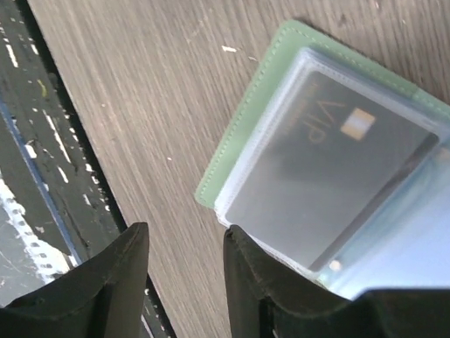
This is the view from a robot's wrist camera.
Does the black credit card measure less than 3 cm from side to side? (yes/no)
no
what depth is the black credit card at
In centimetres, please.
roughly 15.2 cm
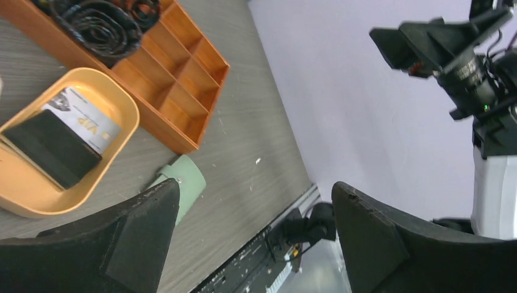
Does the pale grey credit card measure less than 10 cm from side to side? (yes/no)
yes
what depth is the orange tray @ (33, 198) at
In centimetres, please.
roughly 27.7 cm
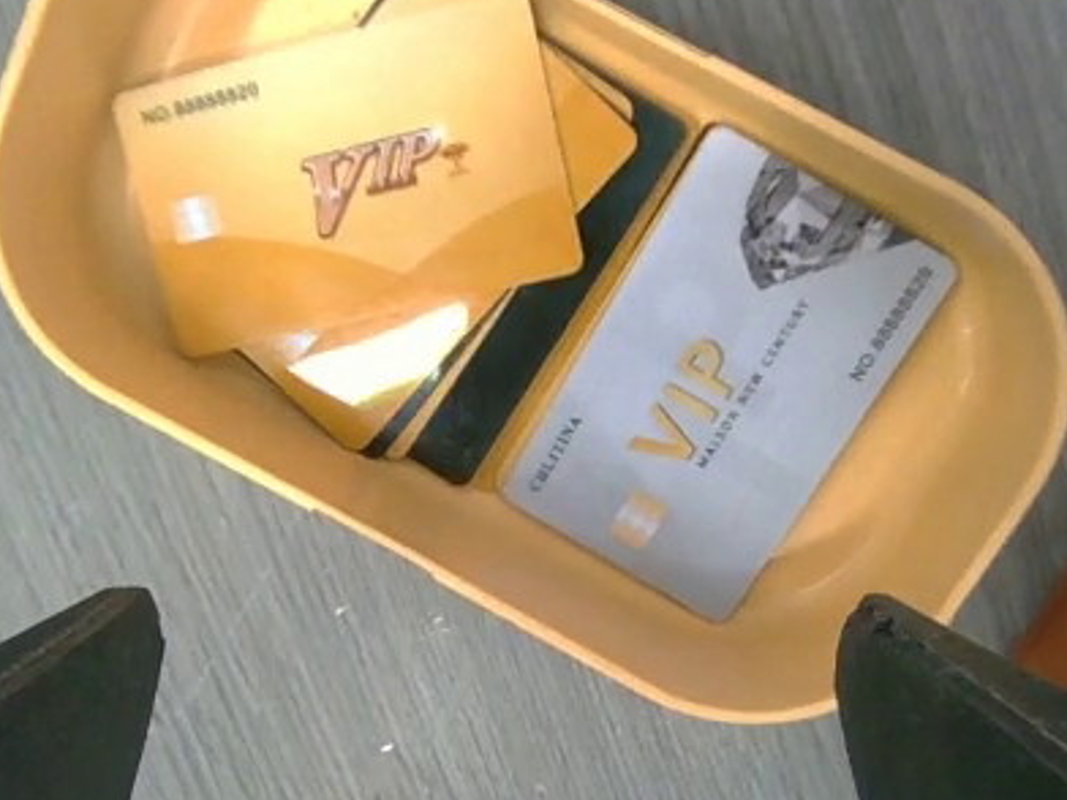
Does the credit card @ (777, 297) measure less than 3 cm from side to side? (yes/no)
no
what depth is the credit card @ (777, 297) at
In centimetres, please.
roughly 22.7 cm
